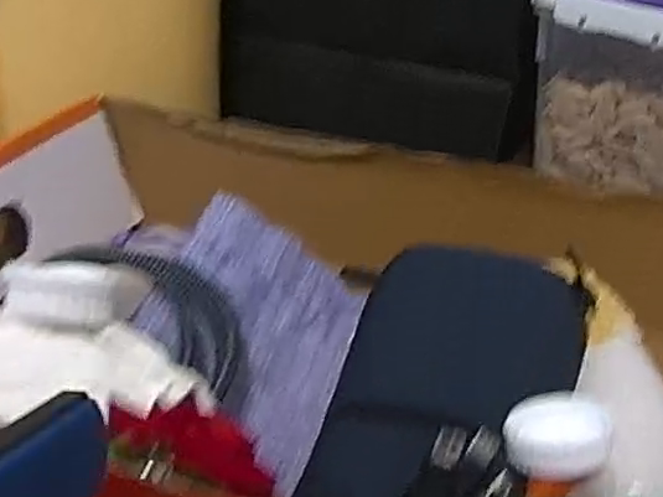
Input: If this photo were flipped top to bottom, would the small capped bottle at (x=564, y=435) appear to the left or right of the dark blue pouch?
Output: right
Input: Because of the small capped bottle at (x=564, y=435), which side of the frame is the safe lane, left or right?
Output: left
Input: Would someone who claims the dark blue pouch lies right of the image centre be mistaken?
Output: no
